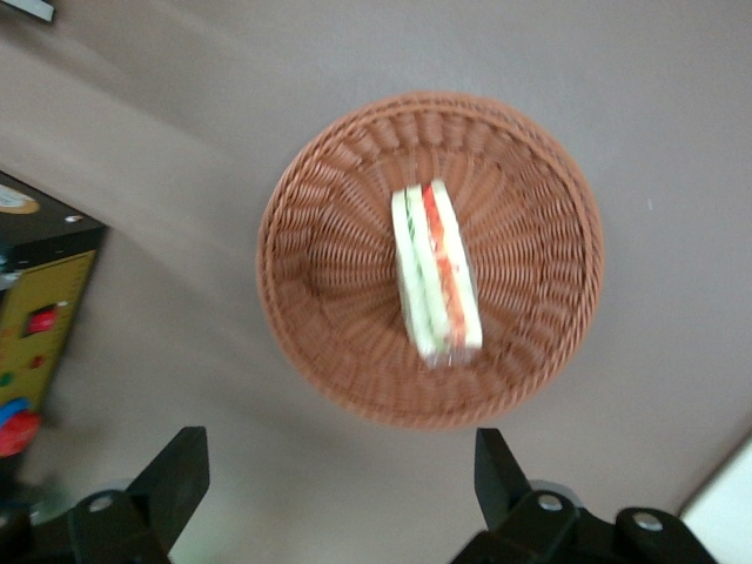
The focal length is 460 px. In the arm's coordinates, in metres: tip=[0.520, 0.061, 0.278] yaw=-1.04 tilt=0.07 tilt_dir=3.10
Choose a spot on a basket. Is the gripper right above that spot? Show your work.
Basket: pixel (353, 264)
Spot straight below the gripper: (375, 279)
Offset right in the image: about -0.021 m
Offset up in the image: about 0.014 m
Image right, in the arm's axes = (cos(yaw), sin(yaw)) = (cos(-1.04), sin(-1.04)) = (0.506, -0.862)
Image up, in the arm's axes = (-sin(yaw), cos(yaw)) = (0.862, 0.506)
Move = offset right * image right + offset up * image up = -0.021 * (0.506, -0.862) + 0.014 * (0.862, 0.506) = (0.001, 0.025) m
Target = tip + move = (0.520, 0.061) + (0.001, 0.025) = (0.521, 0.086) m
Distance to move = sqrt(0.001^2 + 0.025^2) = 0.025 m
Lined up (within 0.02 m)? 0.025 >= 0.02, so no
